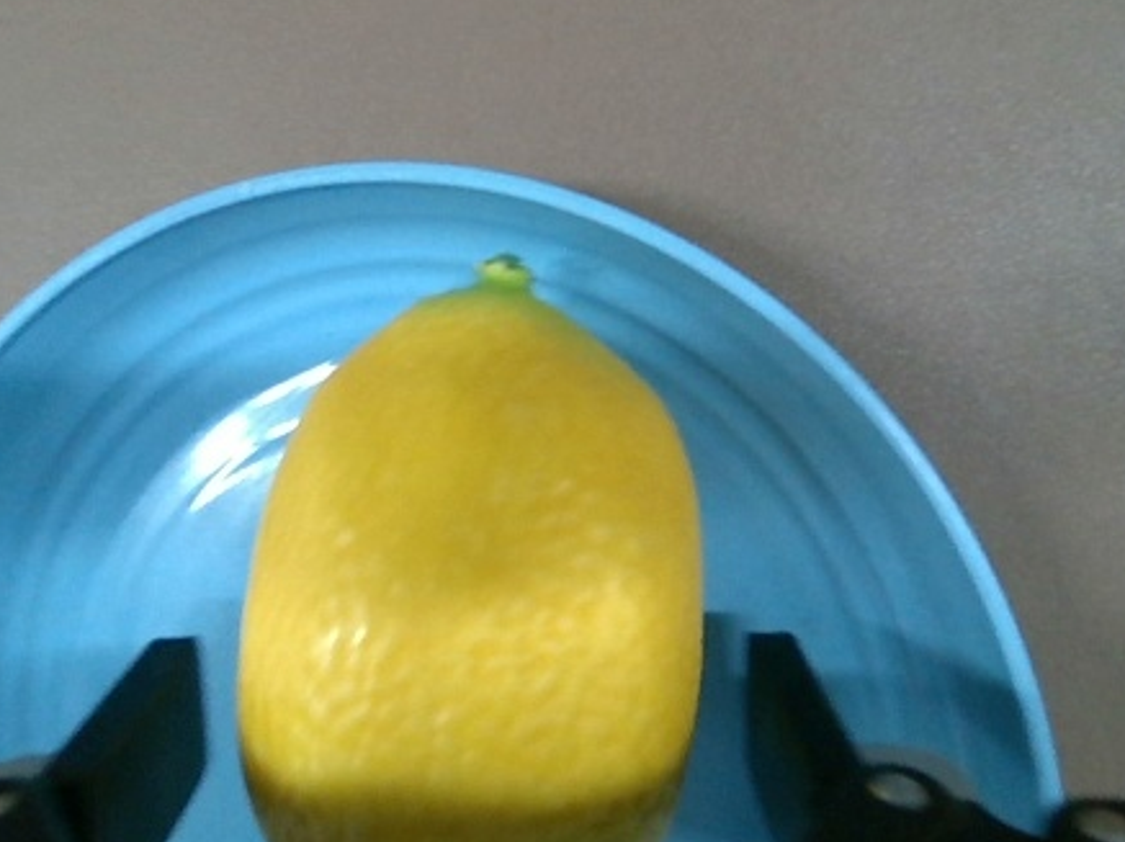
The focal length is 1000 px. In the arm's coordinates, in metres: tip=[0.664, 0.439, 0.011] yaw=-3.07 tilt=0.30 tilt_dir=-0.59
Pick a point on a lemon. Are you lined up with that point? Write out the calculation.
Lemon: at (477, 583)
Spot straight below the gripper: (476, 655)
Offset right in the picture ≈ 0.016 m
Offset up in the picture ≈ 0.023 m
Picture right, in the arm's axes = (cos(yaw), sin(yaw)) = (cos(-3.07), sin(-3.07)) = (-0.997, -0.072)
Picture up, in the arm's axes = (-sin(yaw), cos(yaw)) = (0.072, -0.997)
Move = offset right × picture right + offset up × picture up = 0.016 × (-0.997, -0.072) + 0.023 × (0.072, -0.997) = (-0.014, -0.024) m
New position = tip + move = (0.664, 0.439) + (-0.014, -0.024) = (0.650, 0.415) m
Length of the move = √((-0.014)² + (-0.024)²) = 0.028 m
Lined up (within 0.02 m)? 0.028 ≥ 0.02, so no
